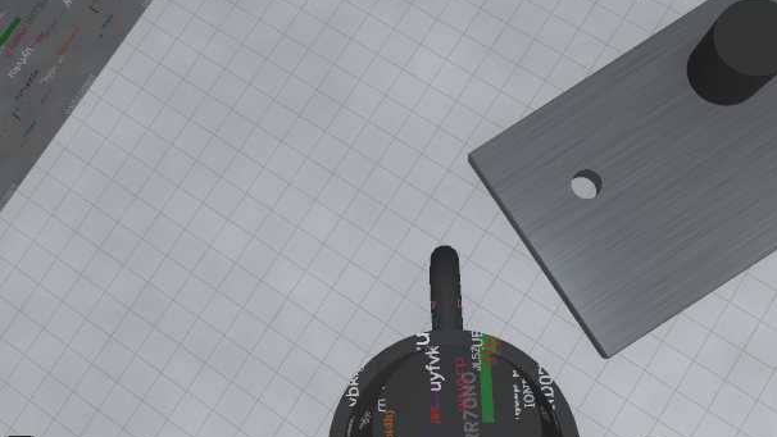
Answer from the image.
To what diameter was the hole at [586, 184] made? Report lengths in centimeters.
1.2
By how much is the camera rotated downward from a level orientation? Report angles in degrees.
78
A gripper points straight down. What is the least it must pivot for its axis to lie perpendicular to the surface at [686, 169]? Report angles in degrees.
0
